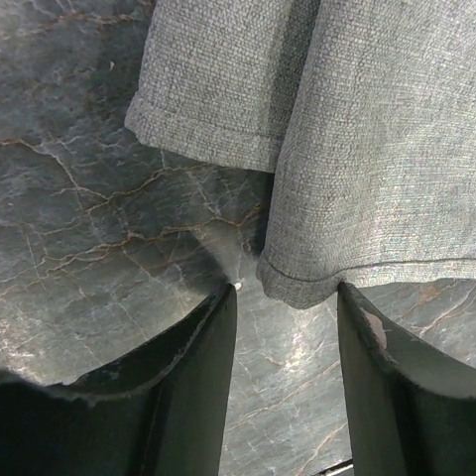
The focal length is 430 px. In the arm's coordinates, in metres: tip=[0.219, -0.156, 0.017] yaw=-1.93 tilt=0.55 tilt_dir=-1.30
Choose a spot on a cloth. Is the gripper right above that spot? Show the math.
Cloth: at (457, 124)
Spot straight below the gripper: (284, 292)
Gap right in the image ≈ 0.071 m
Gap up in the image ≈ 0.048 m
Image right, in the arm's axes = (cos(yaw), sin(yaw)) = (cos(-1.93), sin(-1.93)) = (-0.352, -0.936)
Image up, in the arm's axes = (-sin(yaw), cos(yaw)) = (0.936, -0.352)
Move = gap right · image right + gap up · image up = 0.071 · (-0.352, -0.936) + 0.048 · (0.936, -0.352) = (0.020, -0.083) m
Target = tip + move = (0.219, -0.156) + (0.020, -0.083) = (0.239, -0.239) m
Length of the move = √(0.020² + (-0.083)²) = 0.085 m
Lined up (within 0.02 m)? 0.085 ≥ 0.02, so no
